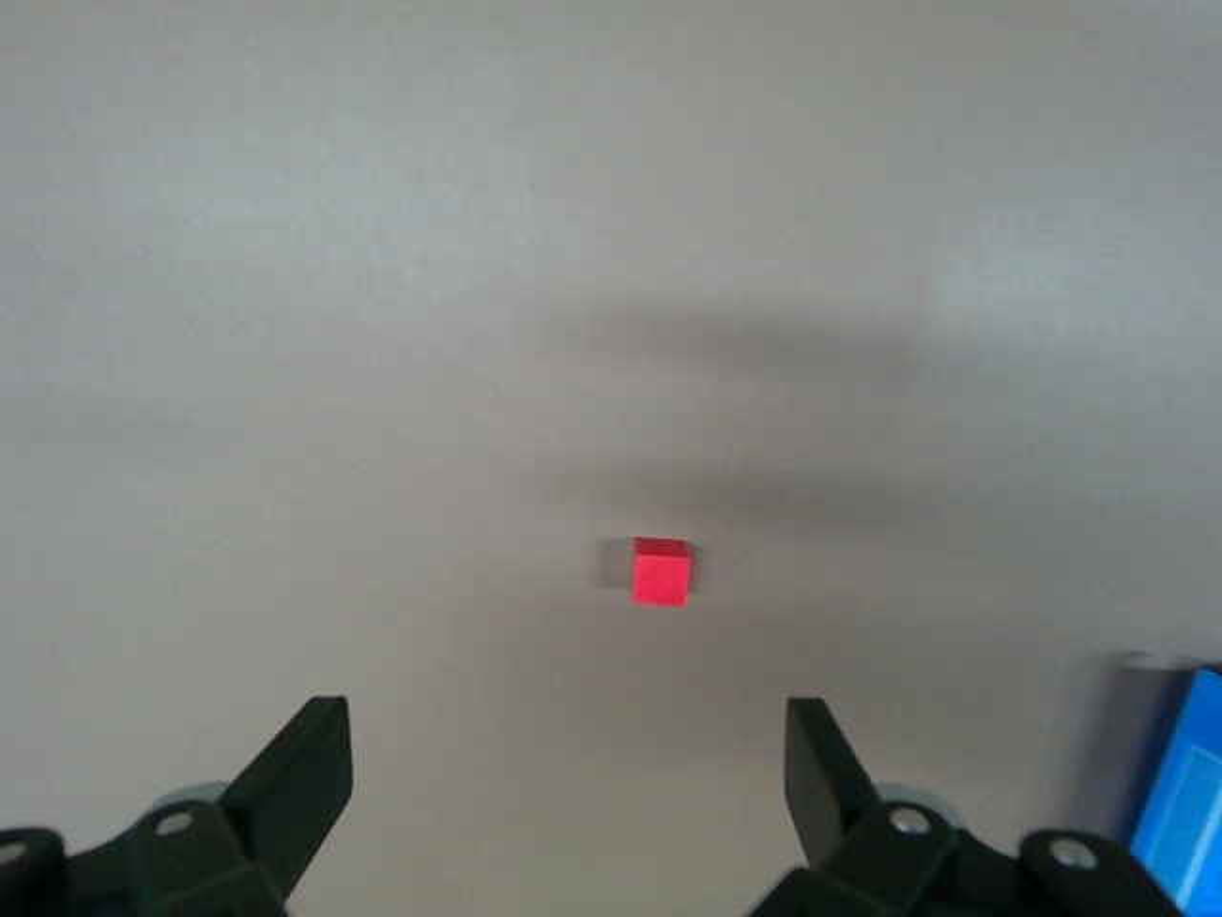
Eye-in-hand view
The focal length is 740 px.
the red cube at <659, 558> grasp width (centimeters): 3.6
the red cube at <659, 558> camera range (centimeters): 47.9
